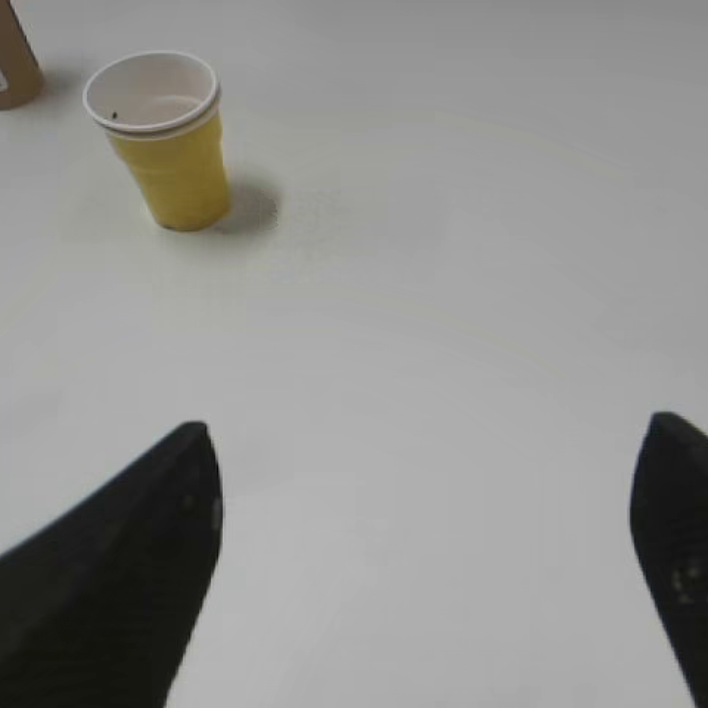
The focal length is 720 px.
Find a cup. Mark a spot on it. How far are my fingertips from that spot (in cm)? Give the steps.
Where the fingertips would meet: pixel (431, 479), depth ≈ 12.1 cm
Cup: pixel (151, 99), depth ≈ 42.8 cm
Forward = object depth - fingertip depth = 42.8 - 12.1 = 30.7 cm
Right of the fingertips ≈ -16.7 cm
Down from the fingertips ≈ -15.9 cm
Distance = √(forward² + right² + down²) = √(30.7² + (-16.7)² + (-15.9)²) = 38.4 cm
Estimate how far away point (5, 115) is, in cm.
51.0
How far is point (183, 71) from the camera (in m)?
0.418
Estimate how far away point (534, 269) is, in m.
0.426
